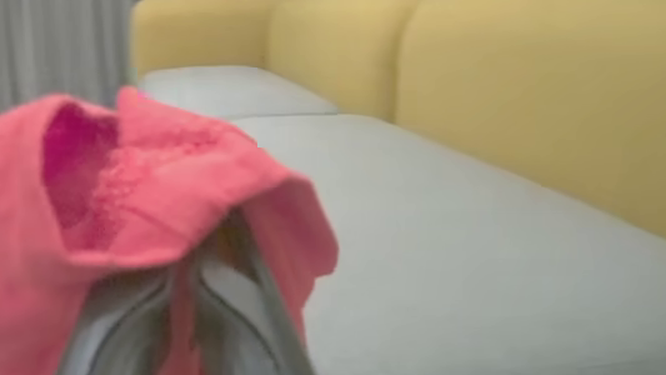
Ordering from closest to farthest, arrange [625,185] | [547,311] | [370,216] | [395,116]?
1. [547,311]
2. [370,216]
3. [625,185]
4. [395,116]

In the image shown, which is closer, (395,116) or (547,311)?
(547,311)

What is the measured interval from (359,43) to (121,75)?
1.960 meters

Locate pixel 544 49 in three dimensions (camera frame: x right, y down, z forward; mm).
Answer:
(365, -247, 1185)

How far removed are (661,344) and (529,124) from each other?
0.621 metres

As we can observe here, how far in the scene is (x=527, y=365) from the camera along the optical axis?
2.027ft

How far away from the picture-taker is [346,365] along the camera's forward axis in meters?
0.595

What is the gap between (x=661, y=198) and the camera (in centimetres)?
97.4

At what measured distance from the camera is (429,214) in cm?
87.9

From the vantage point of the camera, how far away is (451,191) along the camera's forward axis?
998 mm

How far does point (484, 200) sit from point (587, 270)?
221 millimetres

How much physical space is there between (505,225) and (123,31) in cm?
296.9

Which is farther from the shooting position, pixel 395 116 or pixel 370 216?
pixel 395 116

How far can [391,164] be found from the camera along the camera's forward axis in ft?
3.703

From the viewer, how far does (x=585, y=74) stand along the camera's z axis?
1.095 metres

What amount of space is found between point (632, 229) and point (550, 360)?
379mm

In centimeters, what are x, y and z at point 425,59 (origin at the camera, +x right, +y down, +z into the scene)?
(21.6, -31.0, 155.2)

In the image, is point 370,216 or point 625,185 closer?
point 370,216

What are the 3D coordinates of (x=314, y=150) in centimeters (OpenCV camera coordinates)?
(-3.7, -7.2, 121.6)

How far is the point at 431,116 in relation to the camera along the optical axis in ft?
5.061

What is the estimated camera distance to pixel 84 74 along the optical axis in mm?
3291

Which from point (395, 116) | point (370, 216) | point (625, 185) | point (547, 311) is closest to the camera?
point (547, 311)

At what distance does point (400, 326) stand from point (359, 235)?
0.196 m
